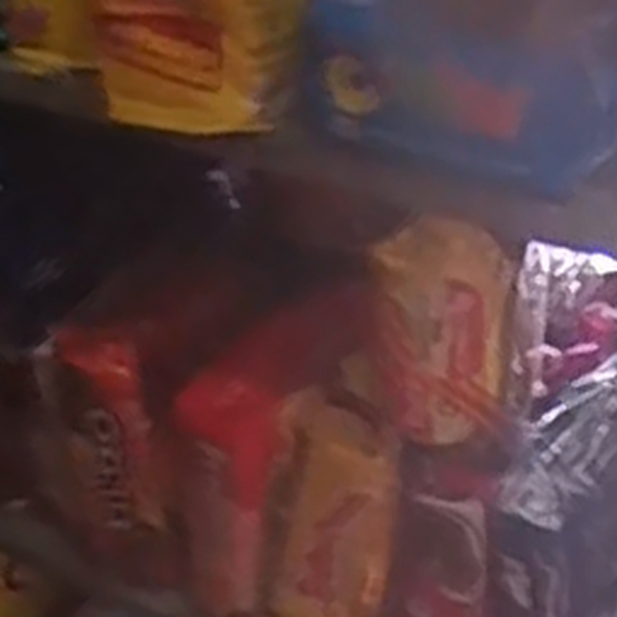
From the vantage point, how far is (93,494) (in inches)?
31.43

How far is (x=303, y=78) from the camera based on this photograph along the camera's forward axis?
0.588m

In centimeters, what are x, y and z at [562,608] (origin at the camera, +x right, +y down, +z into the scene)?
(11.3, 13.3, 63.5)

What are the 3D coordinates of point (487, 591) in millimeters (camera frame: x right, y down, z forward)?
(83, 132, 666)

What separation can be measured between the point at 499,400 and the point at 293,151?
0.139 meters

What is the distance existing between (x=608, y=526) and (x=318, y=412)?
14.8 cm

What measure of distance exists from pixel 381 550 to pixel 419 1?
27.9 centimetres

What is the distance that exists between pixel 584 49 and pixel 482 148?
0.056m

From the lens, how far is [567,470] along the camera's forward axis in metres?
0.644

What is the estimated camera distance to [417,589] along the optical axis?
69.2 centimetres

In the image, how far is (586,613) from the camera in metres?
0.643

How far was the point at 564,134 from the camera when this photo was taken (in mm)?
520

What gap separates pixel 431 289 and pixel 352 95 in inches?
3.51

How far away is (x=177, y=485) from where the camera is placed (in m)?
0.746

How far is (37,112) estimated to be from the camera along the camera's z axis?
2.288ft

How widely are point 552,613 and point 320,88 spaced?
0.827 feet

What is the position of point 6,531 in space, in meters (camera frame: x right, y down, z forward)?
(-0.190, 0.140, 0.902)

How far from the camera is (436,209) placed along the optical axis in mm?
589
